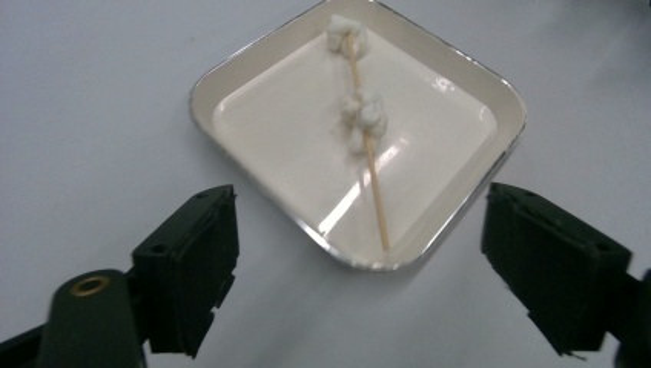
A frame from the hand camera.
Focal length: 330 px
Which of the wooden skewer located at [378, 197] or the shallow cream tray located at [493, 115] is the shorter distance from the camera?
The wooden skewer sits closer.

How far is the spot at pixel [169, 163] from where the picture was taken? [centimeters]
About 17.9cm.

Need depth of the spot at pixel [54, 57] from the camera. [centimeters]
Estimated at 20.9cm.

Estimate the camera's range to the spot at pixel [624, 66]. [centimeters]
It's about 24.1cm away.

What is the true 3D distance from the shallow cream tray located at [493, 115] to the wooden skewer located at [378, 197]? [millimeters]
approx 97mm

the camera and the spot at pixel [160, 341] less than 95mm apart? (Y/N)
Y

